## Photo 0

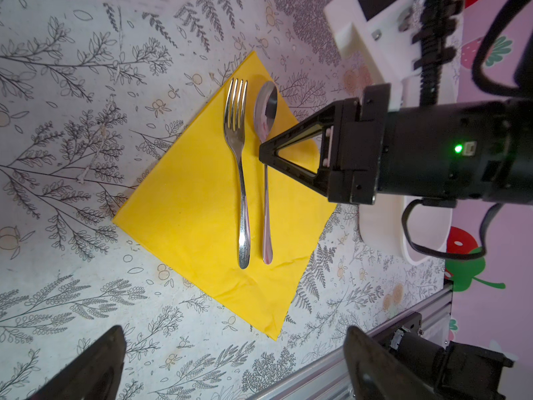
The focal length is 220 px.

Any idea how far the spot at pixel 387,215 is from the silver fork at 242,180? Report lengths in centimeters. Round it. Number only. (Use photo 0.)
20
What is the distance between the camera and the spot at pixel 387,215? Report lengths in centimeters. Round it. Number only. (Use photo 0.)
31
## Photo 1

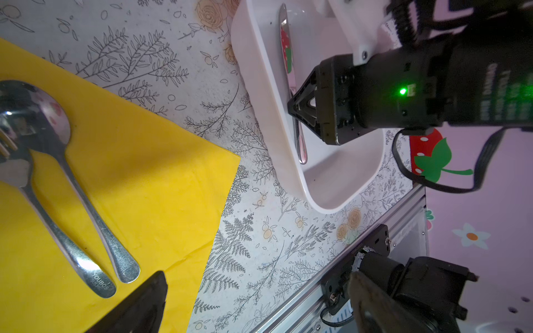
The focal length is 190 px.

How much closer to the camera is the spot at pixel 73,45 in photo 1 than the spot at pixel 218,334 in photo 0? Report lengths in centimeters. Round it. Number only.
7
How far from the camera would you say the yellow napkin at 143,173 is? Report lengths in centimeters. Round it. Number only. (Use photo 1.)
17
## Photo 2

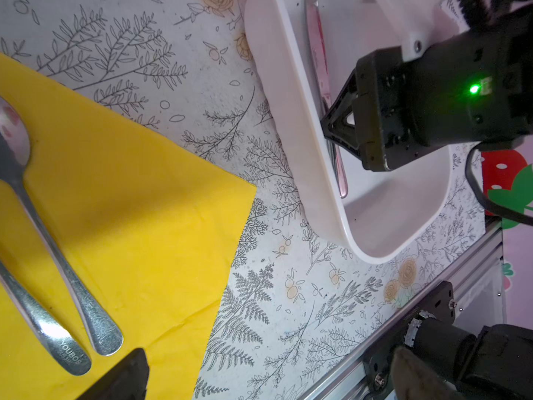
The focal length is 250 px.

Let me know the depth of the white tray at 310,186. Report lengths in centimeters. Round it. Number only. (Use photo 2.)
21
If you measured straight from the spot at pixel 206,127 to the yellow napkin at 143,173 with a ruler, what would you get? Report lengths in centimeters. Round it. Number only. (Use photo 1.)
7
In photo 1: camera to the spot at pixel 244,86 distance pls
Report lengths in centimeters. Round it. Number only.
22
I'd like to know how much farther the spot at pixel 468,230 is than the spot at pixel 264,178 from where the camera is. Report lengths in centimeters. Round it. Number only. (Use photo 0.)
38
